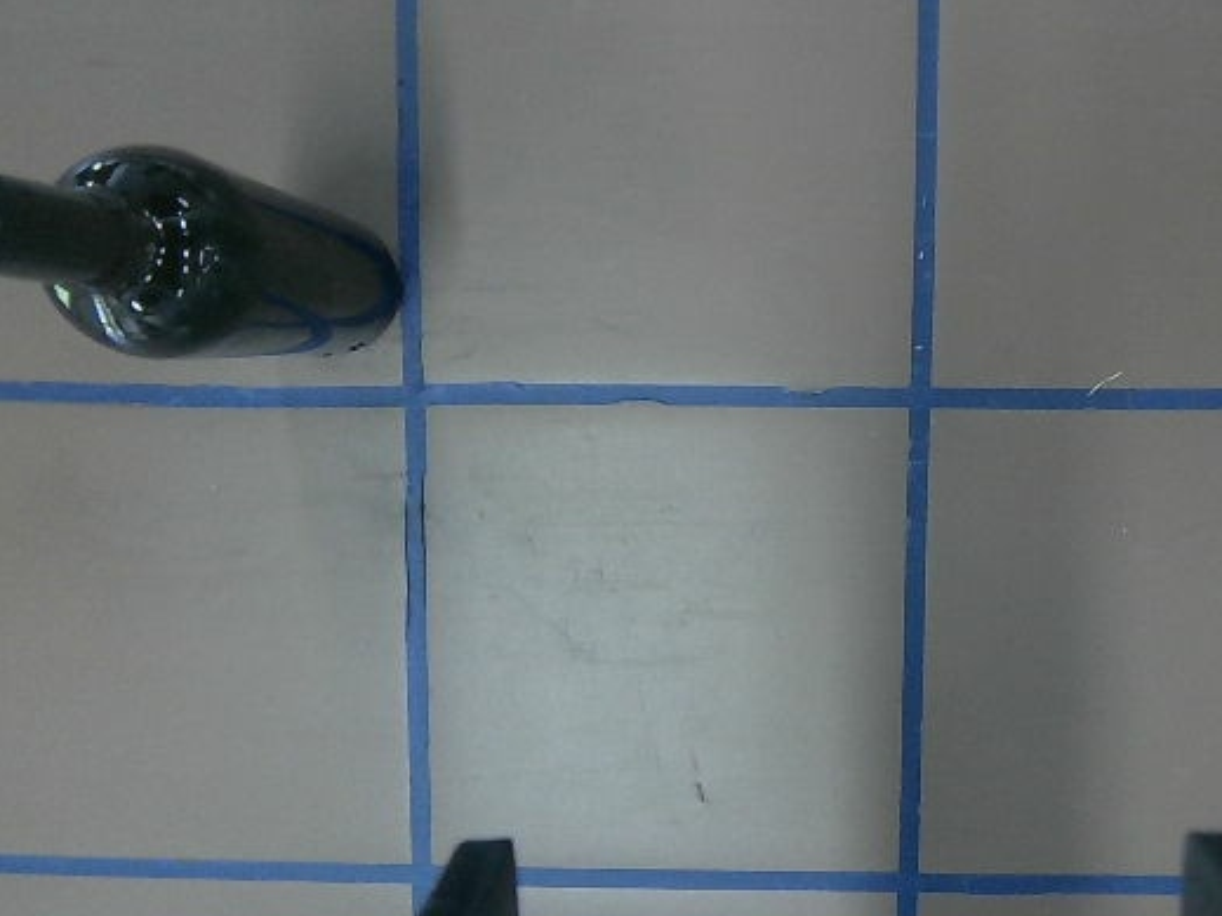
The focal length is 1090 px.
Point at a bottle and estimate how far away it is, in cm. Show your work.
Location: (163, 253)
Endpoints: (200, 161), (200, 354)
Size in the image = 354 - 161 = 193 px
True size: about 6.4 cm
Distance = focal length * true size / size in the image = 1090 * 6.4 / 193 = 36.1 cm
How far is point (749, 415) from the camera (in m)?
0.517
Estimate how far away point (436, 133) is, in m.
0.507
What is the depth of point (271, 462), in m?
0.523
